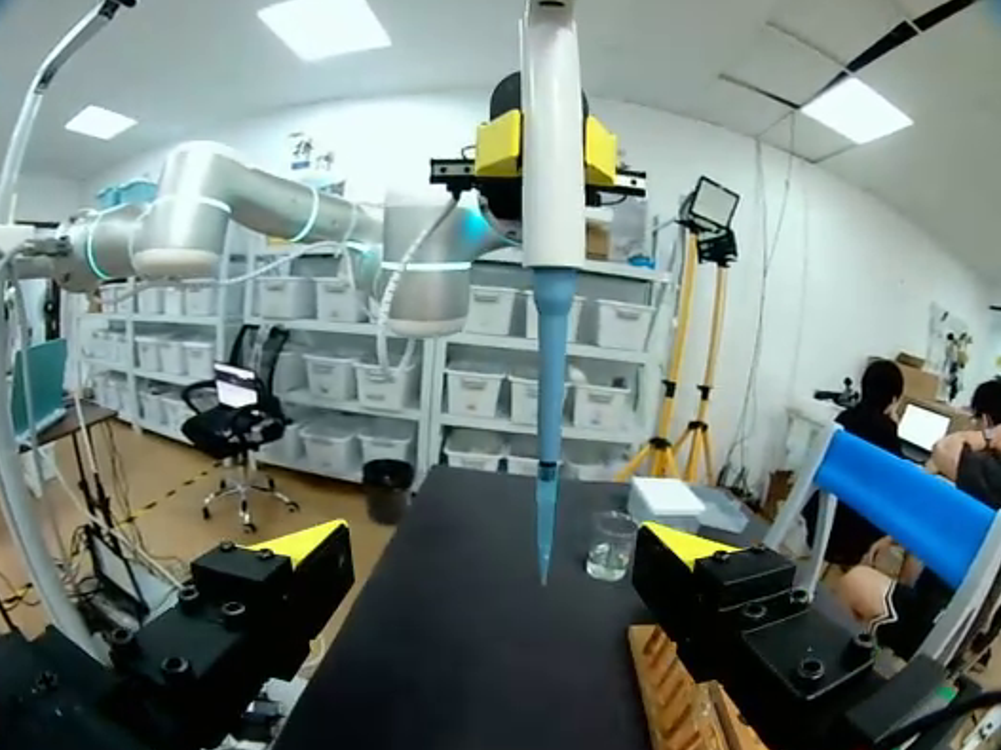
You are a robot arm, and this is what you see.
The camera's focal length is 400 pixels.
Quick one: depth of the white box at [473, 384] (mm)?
1973 millimetres
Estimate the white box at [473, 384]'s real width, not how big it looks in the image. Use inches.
10.0 inches
